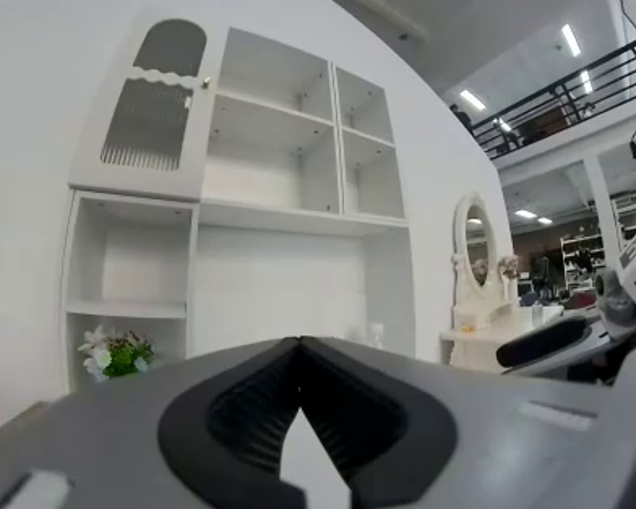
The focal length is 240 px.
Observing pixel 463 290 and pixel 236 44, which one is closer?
pixel 236 44

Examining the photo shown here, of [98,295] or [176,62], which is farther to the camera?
[98,295]

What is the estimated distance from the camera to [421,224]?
1.26m

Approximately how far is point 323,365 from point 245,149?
877 millimetres

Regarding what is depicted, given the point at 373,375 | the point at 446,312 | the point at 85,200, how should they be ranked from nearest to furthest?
the point at 373,375 < the point at 85,200 < the point at 446,312

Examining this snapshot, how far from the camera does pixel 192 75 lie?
1.623 ft

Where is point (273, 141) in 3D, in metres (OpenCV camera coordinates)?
(-0.158, -0.404, 0.807)

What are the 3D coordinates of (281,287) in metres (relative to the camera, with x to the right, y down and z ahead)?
(-0.126, 0.117, 0.849)

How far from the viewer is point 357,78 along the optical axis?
33.06 inches

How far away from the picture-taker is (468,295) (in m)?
1.39

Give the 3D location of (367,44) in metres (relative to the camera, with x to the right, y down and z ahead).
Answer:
(0.367, -1.418, 1.303)

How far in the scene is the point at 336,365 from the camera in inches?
3.59

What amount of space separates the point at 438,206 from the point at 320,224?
0.96m

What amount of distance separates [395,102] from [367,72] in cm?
25.6

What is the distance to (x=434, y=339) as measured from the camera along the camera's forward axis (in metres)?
1.24

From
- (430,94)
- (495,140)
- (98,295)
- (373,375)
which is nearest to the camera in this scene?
(373,375)

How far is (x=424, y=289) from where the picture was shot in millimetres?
1222

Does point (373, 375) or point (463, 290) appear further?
point (463, 290)

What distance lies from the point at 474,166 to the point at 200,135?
82.71 inches

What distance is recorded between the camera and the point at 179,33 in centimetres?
47.3

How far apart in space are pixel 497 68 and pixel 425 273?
5.76 m

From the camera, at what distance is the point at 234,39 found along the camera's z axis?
0.62 m

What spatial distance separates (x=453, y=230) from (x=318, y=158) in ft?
3.53
